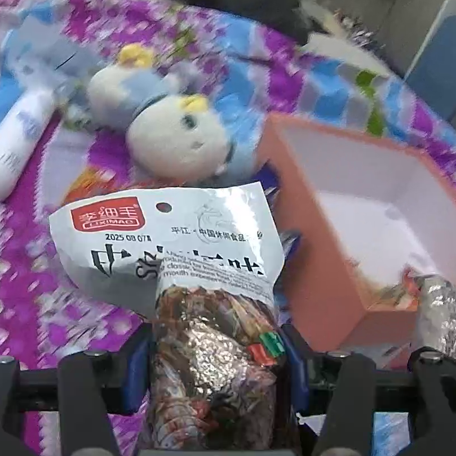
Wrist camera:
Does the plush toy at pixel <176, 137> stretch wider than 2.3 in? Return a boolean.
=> True
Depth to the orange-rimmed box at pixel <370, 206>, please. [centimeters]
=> Roughly 70.7 cm.
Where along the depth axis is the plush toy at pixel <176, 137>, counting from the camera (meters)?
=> Roughly 0.515 m from the viewpoint.
